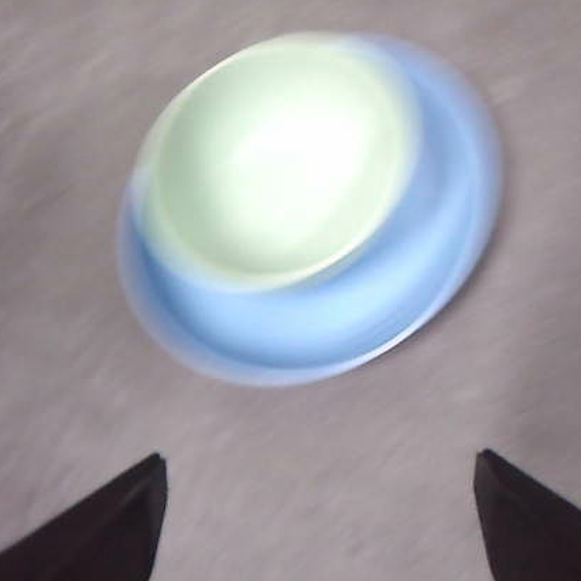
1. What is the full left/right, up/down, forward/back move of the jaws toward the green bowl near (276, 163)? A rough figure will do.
0.03 m to the left, 0.02 m up, 0.29 m forward.
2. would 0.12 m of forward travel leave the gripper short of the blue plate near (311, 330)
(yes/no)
Yes.
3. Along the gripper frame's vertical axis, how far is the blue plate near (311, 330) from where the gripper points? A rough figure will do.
0.06 m down.
